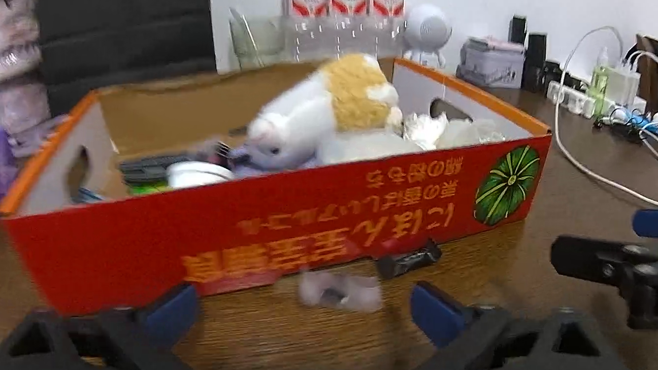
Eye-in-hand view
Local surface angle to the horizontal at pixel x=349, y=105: 78 deg
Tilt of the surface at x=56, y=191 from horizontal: 87 deg
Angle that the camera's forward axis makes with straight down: 59 deg
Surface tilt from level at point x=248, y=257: 87 deg
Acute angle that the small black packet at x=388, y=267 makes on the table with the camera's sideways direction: 14 deg
